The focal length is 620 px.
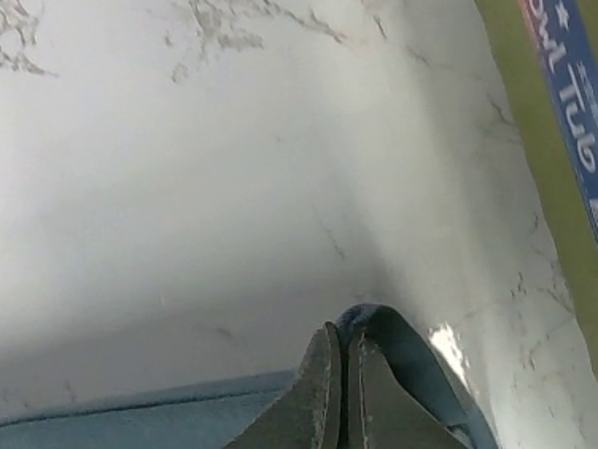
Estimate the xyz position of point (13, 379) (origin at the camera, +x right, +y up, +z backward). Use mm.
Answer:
(-101, -55, -226)

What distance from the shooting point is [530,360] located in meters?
0.210

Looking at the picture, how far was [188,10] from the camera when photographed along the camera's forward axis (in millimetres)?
220

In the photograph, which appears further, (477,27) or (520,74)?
(477,27)

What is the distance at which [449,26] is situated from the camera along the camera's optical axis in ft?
0.696

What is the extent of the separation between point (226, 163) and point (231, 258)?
1.30 inches

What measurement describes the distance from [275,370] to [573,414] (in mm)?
106

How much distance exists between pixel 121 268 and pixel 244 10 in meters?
0.098

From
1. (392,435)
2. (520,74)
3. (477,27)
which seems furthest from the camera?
(477,27)

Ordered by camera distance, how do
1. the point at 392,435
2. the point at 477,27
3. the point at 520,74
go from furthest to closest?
the point at 477,27
the point at 520,74
the point at 392,435

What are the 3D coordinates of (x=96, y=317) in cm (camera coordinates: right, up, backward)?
(-7.1, -3.3, -22.3)

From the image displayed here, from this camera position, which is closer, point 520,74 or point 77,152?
point 520,74

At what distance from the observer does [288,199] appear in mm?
217

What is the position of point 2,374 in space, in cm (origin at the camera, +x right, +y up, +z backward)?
(-10.5, -5.4, -22.6)

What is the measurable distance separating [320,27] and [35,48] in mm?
98

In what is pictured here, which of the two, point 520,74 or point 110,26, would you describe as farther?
point 110,26

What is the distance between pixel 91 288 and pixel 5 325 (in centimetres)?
3.4

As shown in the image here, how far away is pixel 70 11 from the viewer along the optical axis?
224mm

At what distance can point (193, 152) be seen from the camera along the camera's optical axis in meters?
0.220

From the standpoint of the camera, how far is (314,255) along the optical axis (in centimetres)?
21.6

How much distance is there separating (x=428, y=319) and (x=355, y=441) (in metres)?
0.135

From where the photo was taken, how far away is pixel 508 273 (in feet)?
0.690

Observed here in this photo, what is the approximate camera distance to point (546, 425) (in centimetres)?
20.9
